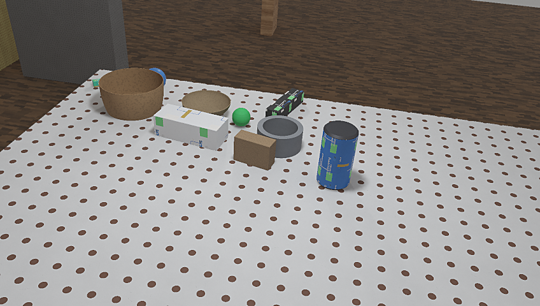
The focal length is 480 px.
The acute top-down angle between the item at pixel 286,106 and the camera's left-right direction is 61 deg.
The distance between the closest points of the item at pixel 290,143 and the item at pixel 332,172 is 7.8 cm.
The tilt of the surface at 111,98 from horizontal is 88 deg.
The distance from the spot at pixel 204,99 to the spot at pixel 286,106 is 20.3 cm.
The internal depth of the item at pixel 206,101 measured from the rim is 3.0 cm.
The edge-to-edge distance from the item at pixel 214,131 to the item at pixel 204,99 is 1.2 cm.
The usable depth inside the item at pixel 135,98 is 6.2 cm.
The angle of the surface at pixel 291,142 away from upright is 0 deg.
